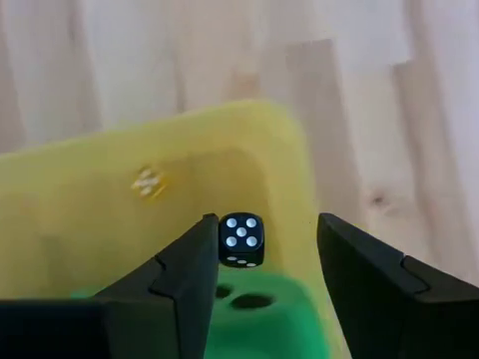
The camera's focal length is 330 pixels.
* **axial distance tip to the green cube at 246,298:** 3.8cm
* **the green cube at 246,298 left/right from fingers:** left 1.0cm
* **Fingers up or down in cam image for the green cube at 246,298:** down
